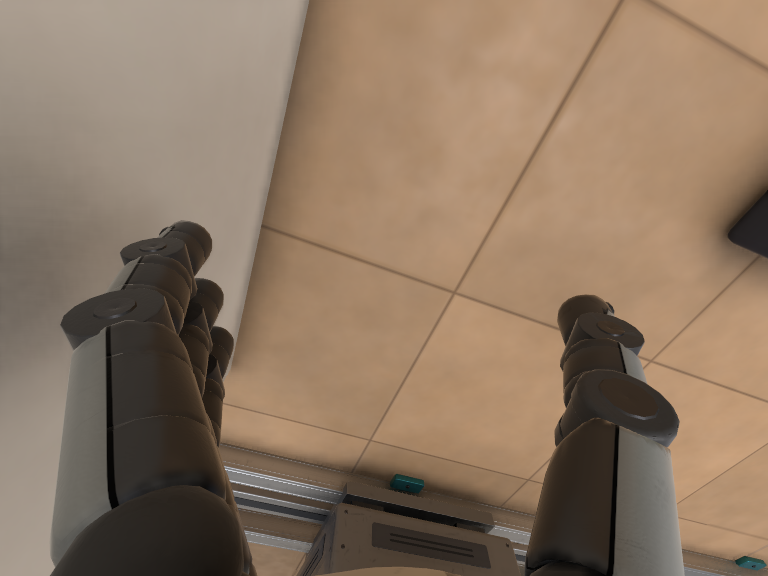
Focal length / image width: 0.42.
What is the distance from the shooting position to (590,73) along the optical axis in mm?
318

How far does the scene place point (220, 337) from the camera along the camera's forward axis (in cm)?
13.8

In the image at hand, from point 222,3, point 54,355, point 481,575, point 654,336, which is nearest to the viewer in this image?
point 54,355

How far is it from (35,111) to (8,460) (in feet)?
0.405

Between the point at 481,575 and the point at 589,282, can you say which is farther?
the point at 481,575

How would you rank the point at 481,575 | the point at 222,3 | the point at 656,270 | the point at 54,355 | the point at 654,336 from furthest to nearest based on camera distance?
the point at 481,575, the point at 654,336, the point at 656,270, the point at 222,3, the point at 54,355

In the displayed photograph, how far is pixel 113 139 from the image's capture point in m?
0.123

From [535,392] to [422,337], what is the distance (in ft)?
0.690

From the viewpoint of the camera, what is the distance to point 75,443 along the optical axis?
1.77 inches

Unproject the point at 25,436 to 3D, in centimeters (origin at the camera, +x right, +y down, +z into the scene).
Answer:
(-13.6, 5.6, 12.9)

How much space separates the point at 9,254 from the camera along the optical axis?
9.8cm

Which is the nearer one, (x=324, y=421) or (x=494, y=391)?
(x=494, y=391)

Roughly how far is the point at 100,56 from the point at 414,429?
57.8 centimetres

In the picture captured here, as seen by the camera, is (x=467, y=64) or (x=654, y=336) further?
(x=654, y=336)

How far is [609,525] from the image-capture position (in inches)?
2.26

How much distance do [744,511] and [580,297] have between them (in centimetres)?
97.9

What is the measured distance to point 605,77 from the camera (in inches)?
12.56

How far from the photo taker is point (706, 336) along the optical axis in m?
0.471

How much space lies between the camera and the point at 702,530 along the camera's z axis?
73.2 cm

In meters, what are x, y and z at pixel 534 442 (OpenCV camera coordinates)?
(0.260, 0.267, 0.587)

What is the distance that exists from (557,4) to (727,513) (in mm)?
987

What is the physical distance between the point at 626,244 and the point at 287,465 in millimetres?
618

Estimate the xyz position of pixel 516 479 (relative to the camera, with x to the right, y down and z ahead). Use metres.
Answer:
(0.251, 0.362, 0.642)
